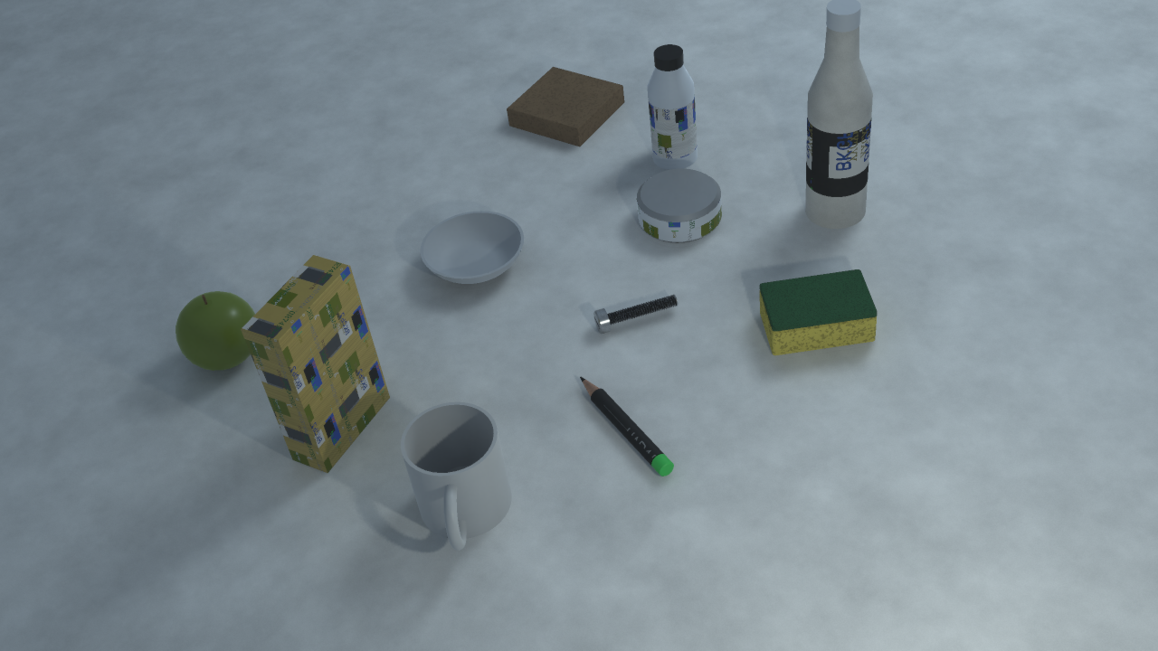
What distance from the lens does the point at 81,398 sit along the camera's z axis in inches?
47.59

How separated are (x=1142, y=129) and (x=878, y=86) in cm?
28.0

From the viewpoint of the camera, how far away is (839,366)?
1135 millimetres

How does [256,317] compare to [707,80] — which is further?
[707,80]

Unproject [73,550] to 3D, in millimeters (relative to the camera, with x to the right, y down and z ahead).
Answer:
(-425, 189, 1075)

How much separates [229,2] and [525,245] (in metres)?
0.714

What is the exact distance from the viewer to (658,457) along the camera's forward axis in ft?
3.485

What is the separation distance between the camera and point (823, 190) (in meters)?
1.244

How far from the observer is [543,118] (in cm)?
142.2

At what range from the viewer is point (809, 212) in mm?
1280

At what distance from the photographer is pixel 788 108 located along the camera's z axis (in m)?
1.429

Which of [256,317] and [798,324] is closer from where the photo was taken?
[256,317]

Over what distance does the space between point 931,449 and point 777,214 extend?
33.5 centimetres

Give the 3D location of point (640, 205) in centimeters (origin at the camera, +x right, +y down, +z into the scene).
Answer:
(6.1, -12.0, 128.0)

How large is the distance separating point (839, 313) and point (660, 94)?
322 millimetres

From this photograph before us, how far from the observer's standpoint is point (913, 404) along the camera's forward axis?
109.4 centimetres
